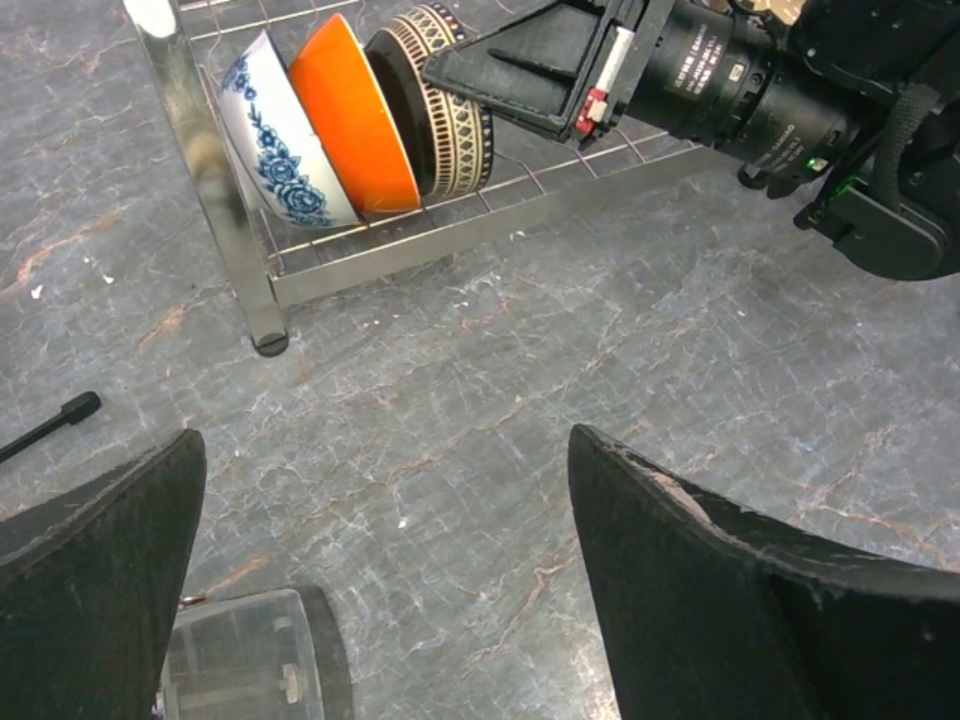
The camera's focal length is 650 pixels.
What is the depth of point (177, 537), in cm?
12.9
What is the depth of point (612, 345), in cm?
42.2
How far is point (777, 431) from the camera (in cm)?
39.7
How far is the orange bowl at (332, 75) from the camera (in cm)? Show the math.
Real size ≈ 3.9 cm
Opposite edges: (319, 139), (386, 105)
Size in the image = √((386 - 319)² + (139 - 105)²) = 75 px
Distance = focal length × real size / size in the image = 650 × 3.9 / 75 = 33.8 cm
